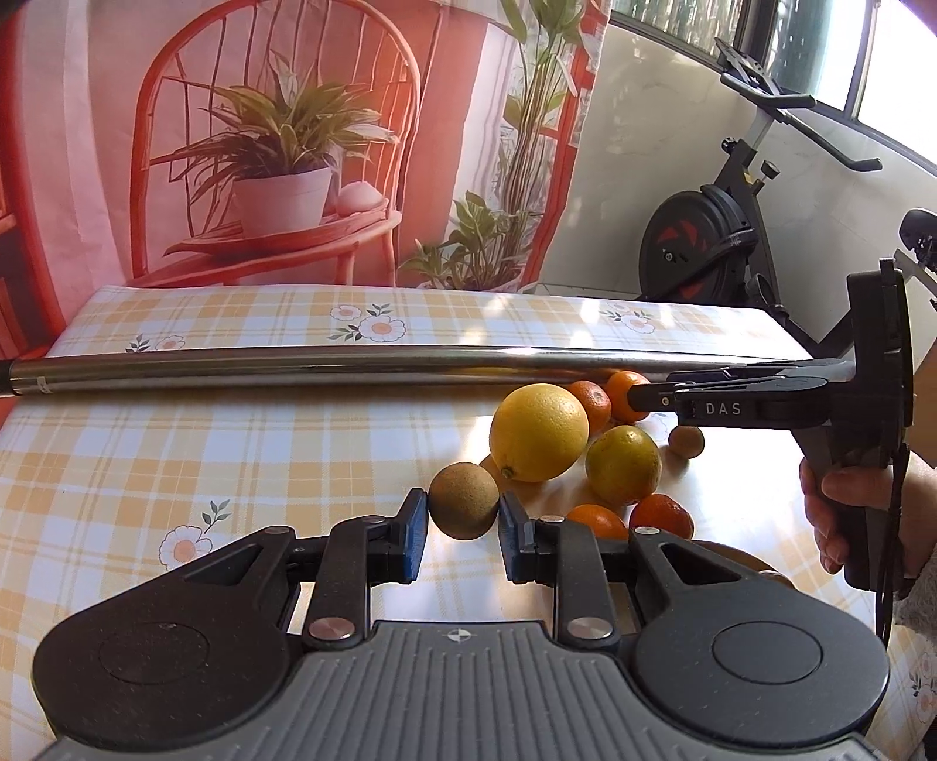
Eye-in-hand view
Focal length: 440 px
How wide does the large citrus at 539,432 measure (centimeters)? Roughly is fine. Leave out the unit.
6
